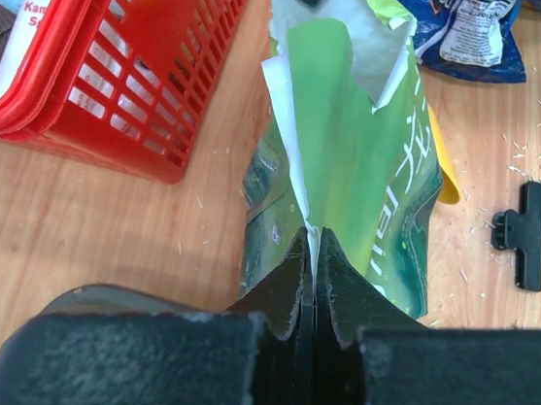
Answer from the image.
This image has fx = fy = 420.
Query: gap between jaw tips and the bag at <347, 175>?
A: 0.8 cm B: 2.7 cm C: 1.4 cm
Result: B
